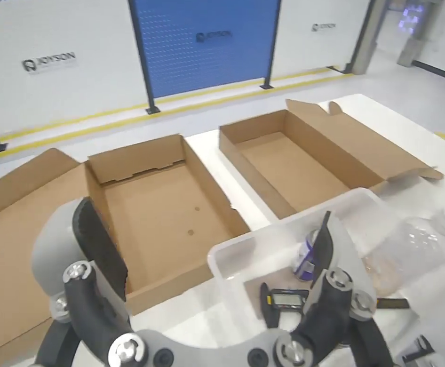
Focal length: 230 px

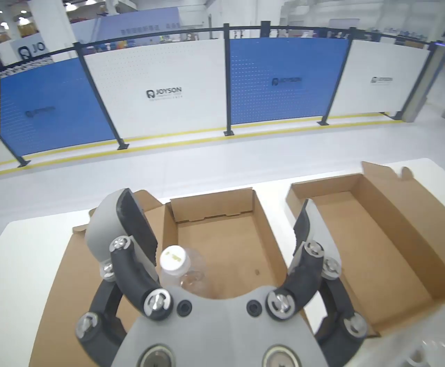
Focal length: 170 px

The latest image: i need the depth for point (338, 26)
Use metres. About 2.02 m.
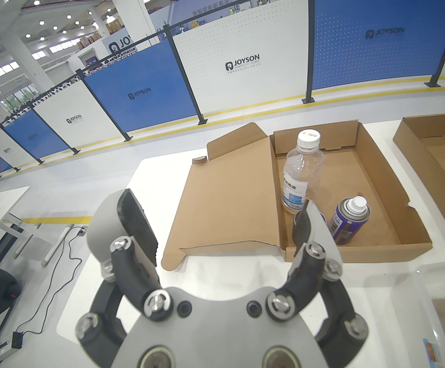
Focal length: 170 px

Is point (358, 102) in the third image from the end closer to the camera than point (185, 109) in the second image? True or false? True.
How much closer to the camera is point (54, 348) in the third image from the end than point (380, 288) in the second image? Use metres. 0.24 m.
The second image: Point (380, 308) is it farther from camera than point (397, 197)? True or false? False.
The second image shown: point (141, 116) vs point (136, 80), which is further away Point (141, 116).
